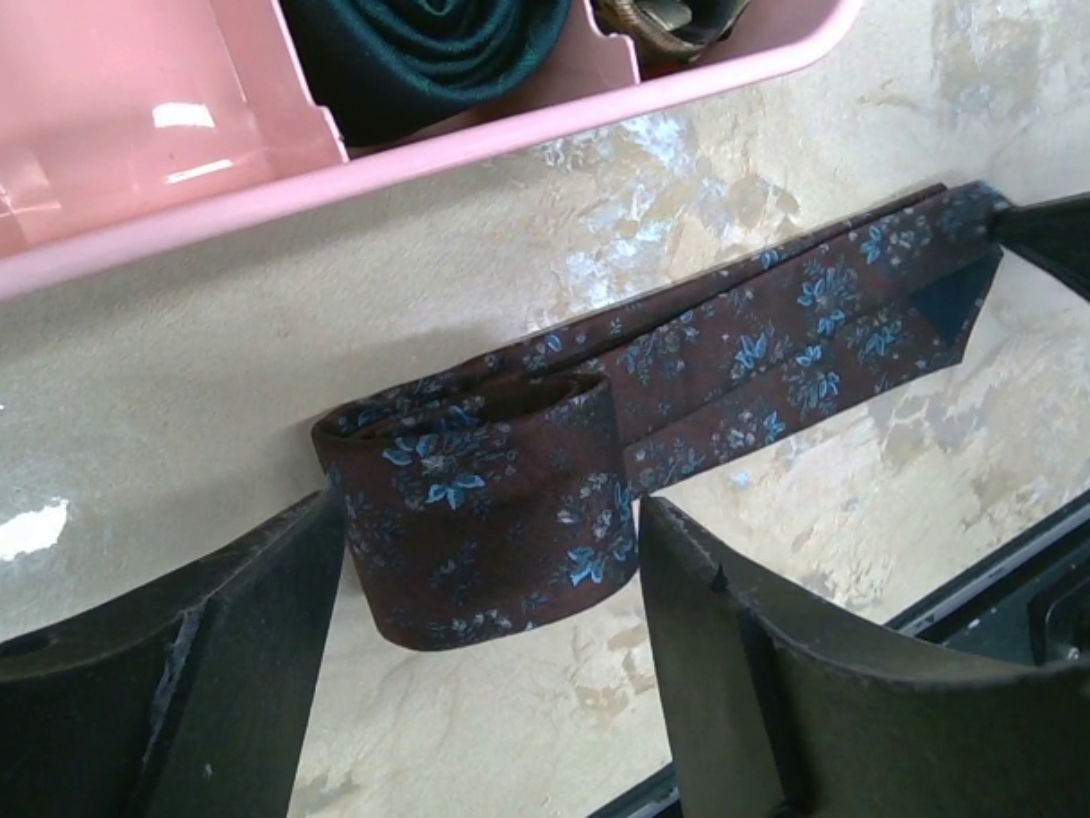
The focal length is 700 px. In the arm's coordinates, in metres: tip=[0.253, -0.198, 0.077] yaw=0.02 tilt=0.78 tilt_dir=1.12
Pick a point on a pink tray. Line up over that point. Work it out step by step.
Pink tray: pixel (131, 117)
Where the gripper would land: (460, 485)
Error right in the picture: about -0.065 m
Error up in the picture: about 0.085 m
Picture right, in the arm's axes = (cos(yaw), sin(yaw)) = (cos(0.02), sin(0.02)) = (1.000, 0.020)
Picture up, in the arm's axes = (-sin(yaw), cos(yaw)) = (-0.020, 1.000)
Move = error right * picture right + error up * picture up = -0.065 * (1.000, 0.020) + 0.085 * (-0.020, 1.000) = (-0.067, 0.084) m
Goal = tip + move = (0.253, -0.198) + (-0.067, 0.084) = (0.186, -0.114) m
Length of the move = sqrt((-0.067)^2 + 0.084^2) = 0.107 m
Already lined up (within 0.02 m)? 0.107 >= 0.02, so no
